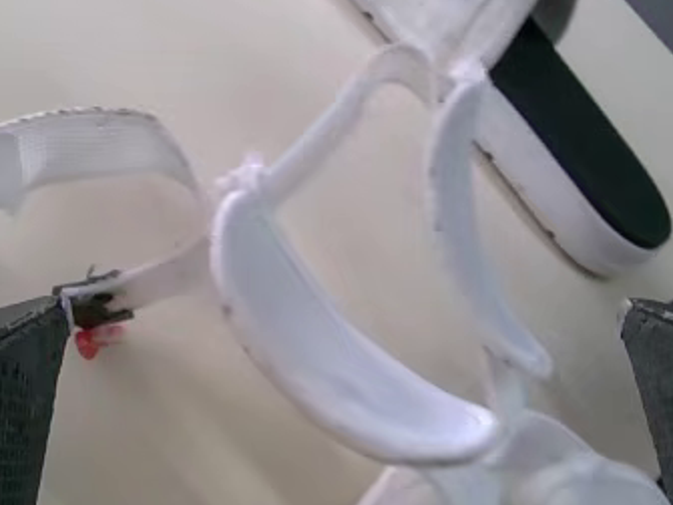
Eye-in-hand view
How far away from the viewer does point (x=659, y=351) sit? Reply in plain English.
About 0.098 meters from the camera.

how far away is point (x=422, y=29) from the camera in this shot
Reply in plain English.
0.340 meters or so.

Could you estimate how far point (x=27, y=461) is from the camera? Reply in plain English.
I'd say 0.082 meters.

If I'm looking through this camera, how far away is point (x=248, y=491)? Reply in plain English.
0.178 meters, roughly.

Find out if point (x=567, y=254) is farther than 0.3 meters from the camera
Yes

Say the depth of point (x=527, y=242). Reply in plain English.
Somewhere near 0.351 meters.

